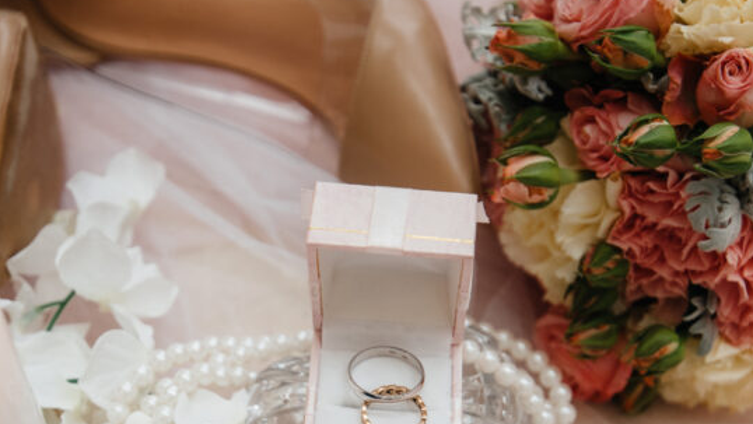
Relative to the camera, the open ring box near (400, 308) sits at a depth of 40 centimetres.
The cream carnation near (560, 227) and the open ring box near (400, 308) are 6 centimetres apart.
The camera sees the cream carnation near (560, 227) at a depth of 41 centimetres.
